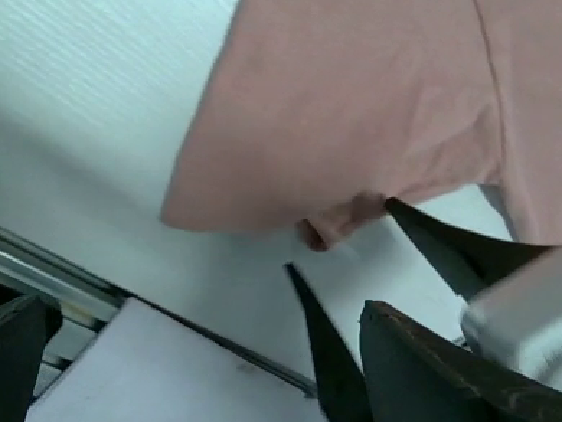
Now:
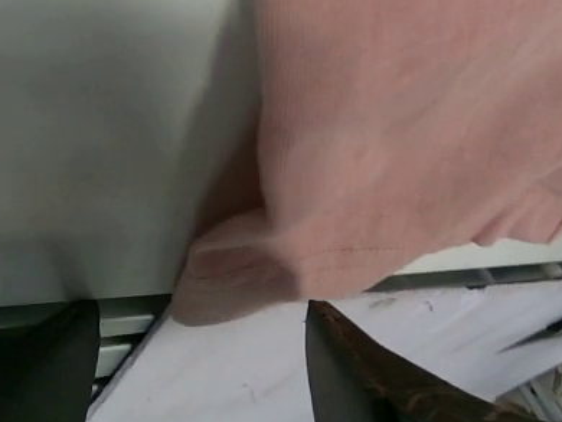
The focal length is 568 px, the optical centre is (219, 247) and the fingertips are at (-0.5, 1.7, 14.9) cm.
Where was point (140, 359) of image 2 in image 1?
[92, 352]
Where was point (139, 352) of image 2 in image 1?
[94, 343]
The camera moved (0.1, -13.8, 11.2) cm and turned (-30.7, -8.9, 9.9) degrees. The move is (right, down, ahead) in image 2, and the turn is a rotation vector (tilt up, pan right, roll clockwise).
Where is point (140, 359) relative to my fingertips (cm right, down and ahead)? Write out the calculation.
Same point in image 1: (92, 352)
Lens distortion: small
Corrected for the turn = (92, 352) rotated by (30.7, 8.9, -9.9) degrees = (174, 53)
Parallax in y = 53 - 359 = -306 px
Pixels from centre = 53 - 247 = -194 px
Depth = (focal length * move down - pixels from centre * move ahead) / parallax = (568 * (-13.8) - (-194) * 11.2) / (-306) = (-7838.4 - (-2172.8)) / (-306) = -5665.6 / (-306) = 18.5 cm
Right of the camera = (x - centre x) * depth / focal length = (140 - 219) * 18.5 / 568 = -2.6 cm
Down from the camera = (y - centre y) * depth / focal length = (359 - 247) * 18.5 / 568 = 3.6 cm
From the fingertips = (right, down, depth) - fingertips = (-2.6, 3.6, 18.5) - (-0.5, 1.7, 14.9) = (-2.1, 1.9, 3.6) cm
Would the fingertips close on that exact spot? no
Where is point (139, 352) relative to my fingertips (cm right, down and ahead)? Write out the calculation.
Same point in image 1: (94, 343)
Lens distortion: small
Corrected for the turn = (94, 343) rotated by (30.7, 8.9, -9.9) degrees = (173, 44)
Parallax in y = 44 - 352 = -308 px
Pixels from centre = 44 - 247 = -203 px
Depth = (focal length * move down - pixels from centre * move ahead) / parallax = (568 * (-13.8) - (-203) * 11.2) / (-308) = (-7838.4 - (-2273.6)) / (-308) = -5564.8 / (-308) = 18.1 cm
Right of the camera = (x - centre x) * depth / focal length = (139 - 219) * 18.1 / 568 = -2.5 cm
Down from the camera = (y - centre y) * depth / focal length = (352 - 247) * 18.1 / 568 = 3.3 cm
From the fingertips = (right, down, depth) - fingertips = (-2.5, 3.3, 18.1) - (-0.5, 1.7, 14.9) = (-2.0, 1.6, 3.2) cm
Would the fingertips close on that exact spot? no
